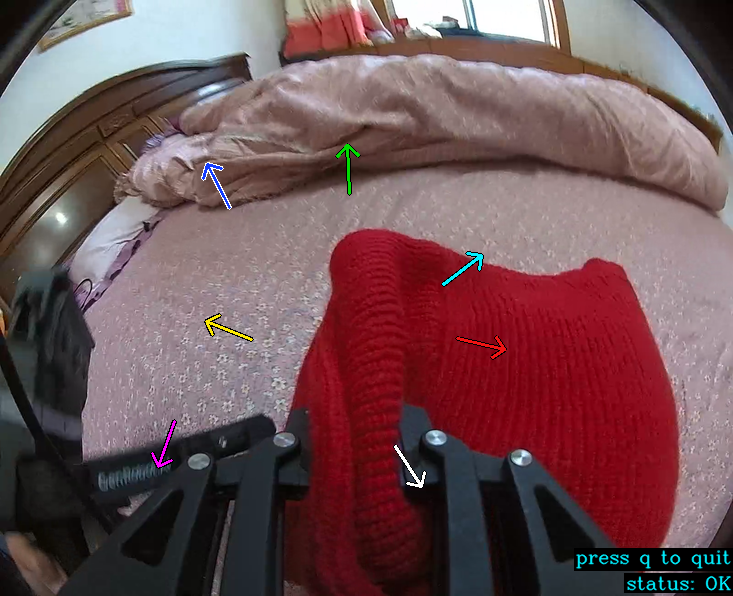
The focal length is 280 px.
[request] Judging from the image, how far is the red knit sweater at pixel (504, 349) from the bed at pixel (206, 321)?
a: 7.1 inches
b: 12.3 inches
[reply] b
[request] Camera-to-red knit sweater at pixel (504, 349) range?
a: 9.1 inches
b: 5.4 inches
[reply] b
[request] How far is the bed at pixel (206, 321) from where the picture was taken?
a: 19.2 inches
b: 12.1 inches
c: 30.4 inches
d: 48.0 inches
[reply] b
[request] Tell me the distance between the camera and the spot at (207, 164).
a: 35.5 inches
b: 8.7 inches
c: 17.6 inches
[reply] c
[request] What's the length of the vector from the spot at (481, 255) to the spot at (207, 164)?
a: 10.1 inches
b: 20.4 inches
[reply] b
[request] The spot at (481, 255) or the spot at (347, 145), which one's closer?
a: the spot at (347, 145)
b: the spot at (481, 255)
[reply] b
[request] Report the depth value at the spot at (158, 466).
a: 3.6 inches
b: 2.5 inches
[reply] a
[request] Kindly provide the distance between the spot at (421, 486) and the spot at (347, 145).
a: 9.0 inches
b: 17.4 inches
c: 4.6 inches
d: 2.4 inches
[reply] b
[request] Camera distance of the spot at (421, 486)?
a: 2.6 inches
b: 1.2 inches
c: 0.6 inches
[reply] a
